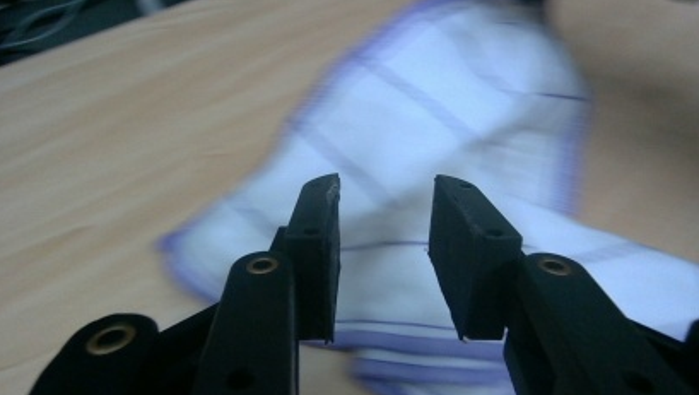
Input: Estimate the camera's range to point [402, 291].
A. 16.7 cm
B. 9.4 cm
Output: A
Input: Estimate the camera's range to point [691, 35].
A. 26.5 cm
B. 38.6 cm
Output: A
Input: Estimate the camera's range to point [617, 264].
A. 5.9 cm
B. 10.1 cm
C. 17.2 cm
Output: C
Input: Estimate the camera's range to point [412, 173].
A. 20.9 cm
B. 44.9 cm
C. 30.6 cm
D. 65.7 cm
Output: A
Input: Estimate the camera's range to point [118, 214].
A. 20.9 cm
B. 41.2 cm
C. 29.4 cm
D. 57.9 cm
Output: A
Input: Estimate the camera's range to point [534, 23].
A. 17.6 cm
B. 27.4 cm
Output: B
